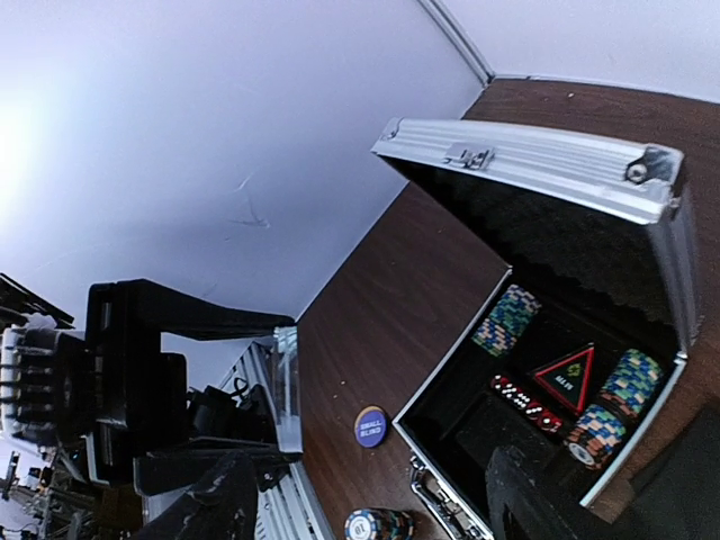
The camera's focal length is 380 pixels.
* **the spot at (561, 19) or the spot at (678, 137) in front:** The spot at (678, 137).
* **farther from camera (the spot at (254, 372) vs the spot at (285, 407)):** The spot at (254, 372).
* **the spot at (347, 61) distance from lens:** 59 centimetres.
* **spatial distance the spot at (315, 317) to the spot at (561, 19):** 61 centimetres.
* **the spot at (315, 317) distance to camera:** 64 centimetres.
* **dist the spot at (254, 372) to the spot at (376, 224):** 36 centimetres.
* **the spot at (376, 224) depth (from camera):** 66 centimetres.
